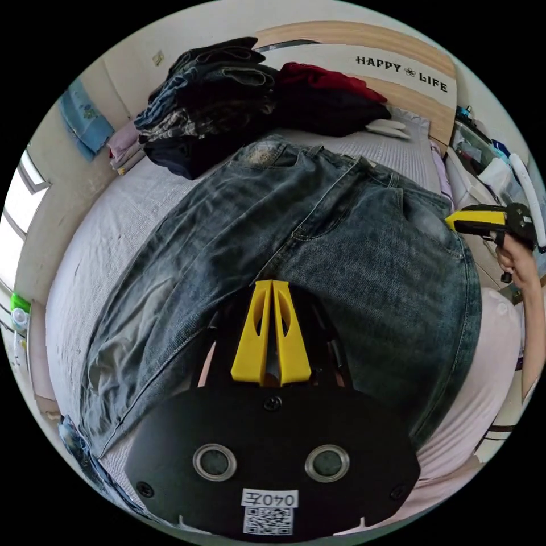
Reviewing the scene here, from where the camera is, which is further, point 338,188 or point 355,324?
point 338,188

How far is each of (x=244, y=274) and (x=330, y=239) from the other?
0.106 meters

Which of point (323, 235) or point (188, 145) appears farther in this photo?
point (188, 145)

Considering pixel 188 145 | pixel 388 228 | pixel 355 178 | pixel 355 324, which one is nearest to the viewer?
pixel 355 324

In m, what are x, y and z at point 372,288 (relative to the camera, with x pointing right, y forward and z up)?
(0.098, 0.146, -0.010)

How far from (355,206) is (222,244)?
7.19 inches

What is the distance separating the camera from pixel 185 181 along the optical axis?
0.369m

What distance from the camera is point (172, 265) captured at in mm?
202

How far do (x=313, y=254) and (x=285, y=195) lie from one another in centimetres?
10.0

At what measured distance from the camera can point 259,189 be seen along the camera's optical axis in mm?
228

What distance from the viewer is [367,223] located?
177 mm

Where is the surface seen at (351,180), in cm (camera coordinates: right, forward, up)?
(11.8, 20.6, 15.3)

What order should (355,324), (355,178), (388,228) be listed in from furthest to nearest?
(355,178) → (388,228) → (355,324)

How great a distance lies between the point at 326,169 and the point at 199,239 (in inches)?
9.14

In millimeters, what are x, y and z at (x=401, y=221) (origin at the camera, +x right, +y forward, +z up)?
(170, 169, 76)

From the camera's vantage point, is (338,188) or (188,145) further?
(188,145)

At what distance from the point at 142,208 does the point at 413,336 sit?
0.682 meters

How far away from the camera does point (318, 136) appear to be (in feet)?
1.150

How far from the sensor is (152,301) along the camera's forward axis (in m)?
0.185

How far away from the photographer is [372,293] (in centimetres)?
14.5

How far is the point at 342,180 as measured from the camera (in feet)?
0.680

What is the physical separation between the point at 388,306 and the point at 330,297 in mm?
63

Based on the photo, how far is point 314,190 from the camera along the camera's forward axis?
212 millimetres
